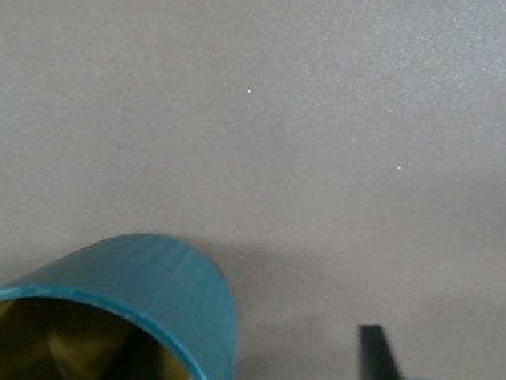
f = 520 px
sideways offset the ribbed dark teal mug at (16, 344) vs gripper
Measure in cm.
Left by 8.1 centimetres
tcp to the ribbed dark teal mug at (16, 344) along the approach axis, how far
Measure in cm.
0.6 centimetres
